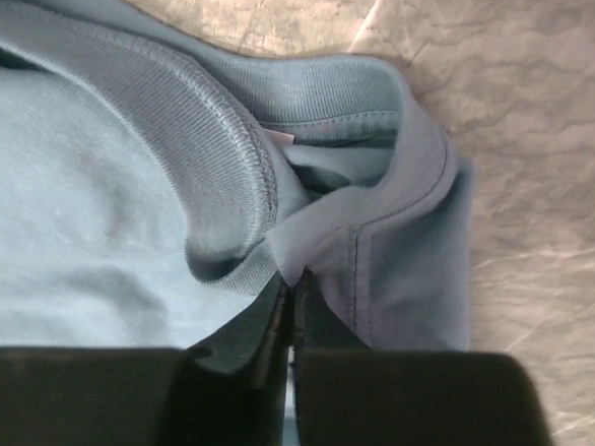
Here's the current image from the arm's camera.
1. Range to the surface at <502, 340>?
184 millimetres
2. Report the point-to-point distance between the surface at <502, 340> and the surface at <35, 362>.
196 millimetres
3. For my depth test, please say which of the surface at <35, 362> and the surface at <312, 308> is the farther object.
the surface at <312, 308>
4. depth of the surface at <294, 28>
113 millimetres
